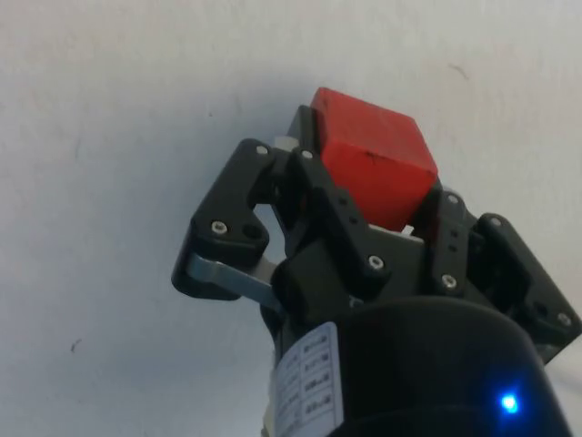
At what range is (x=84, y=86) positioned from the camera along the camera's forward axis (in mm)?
305

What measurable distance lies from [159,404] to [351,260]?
0.386 m

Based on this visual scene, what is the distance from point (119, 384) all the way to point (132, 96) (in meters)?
0.255

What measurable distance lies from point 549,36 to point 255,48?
166mm

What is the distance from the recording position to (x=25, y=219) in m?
0.353

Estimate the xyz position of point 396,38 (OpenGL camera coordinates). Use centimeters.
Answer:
(5.7, 10.4, -30.6)

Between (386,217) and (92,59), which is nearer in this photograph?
(386,217)

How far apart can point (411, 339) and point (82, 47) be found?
25.3 cm

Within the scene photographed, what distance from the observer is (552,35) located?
315 millimetres

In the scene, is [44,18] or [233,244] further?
[44,18]

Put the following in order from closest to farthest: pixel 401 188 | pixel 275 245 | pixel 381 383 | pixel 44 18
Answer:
pixel 381 383
pixel 401 188
pixel 44 18
pixel 275 245

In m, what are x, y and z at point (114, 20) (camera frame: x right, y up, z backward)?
(-0.091, 0.106, -0.285)

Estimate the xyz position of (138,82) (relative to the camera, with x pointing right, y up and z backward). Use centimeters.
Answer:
(-8.5, 8.0, -30.6)

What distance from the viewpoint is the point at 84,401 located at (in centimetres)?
46.5

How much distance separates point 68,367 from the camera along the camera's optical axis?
439 millimetres

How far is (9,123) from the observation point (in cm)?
31.3

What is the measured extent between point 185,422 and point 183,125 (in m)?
0.292

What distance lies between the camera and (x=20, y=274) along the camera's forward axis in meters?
0.379

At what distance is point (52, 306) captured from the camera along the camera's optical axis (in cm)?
39.9

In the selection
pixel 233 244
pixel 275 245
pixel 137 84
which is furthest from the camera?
pixel 275 245

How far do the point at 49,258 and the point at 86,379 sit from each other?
5.01 inches

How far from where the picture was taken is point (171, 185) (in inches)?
13.70
